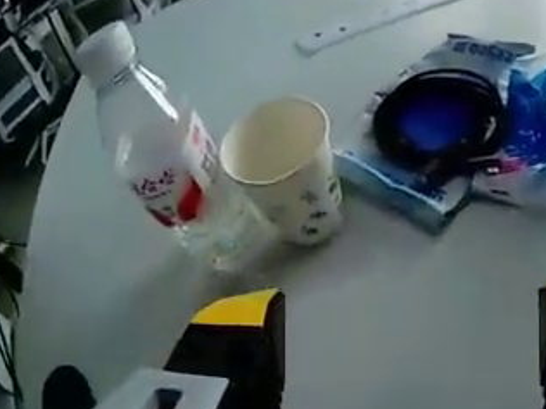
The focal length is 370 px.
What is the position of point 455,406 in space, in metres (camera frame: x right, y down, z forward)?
(0.084, 0.113, 0.158)

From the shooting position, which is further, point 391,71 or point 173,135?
point 391,71

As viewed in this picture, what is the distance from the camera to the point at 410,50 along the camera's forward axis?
35.9cm

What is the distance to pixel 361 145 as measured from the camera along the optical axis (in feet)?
0.930

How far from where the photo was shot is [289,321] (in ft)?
0.749

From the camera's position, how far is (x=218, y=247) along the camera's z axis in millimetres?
244

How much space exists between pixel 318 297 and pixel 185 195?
103 millimetres

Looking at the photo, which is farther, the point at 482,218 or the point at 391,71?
the point at 391,71

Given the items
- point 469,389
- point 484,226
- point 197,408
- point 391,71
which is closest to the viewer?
point 197,408

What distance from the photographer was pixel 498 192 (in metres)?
0.205

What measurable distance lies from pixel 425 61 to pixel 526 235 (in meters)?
0.212

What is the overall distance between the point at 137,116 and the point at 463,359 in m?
0.214

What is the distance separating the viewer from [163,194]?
199 mm

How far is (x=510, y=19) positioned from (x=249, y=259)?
41.0 cm

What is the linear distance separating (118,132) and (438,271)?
0.654ft

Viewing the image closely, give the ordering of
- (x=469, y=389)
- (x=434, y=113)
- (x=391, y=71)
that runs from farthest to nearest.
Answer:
(x=391, y=71) → (x=434, y=113) → (x=469, y=389)

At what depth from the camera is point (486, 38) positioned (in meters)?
0.329

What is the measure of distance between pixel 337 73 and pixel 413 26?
0.128 m

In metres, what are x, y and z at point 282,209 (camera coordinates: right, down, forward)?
(0.006, 0.003, 0.216)

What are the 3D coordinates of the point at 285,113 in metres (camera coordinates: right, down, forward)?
(0.008, -0.060, 0.239)

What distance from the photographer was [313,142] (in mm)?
238

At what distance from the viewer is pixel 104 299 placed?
300 mm

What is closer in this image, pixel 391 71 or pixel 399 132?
pixel 399 132
